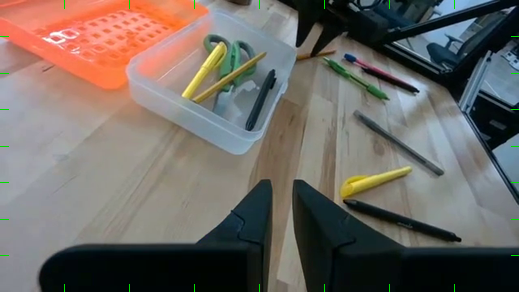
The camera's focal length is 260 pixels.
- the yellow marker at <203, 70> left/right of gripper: left
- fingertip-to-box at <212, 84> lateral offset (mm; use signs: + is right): -67
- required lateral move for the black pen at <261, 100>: left
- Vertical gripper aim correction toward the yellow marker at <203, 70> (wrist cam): up
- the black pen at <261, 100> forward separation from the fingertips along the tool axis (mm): 219
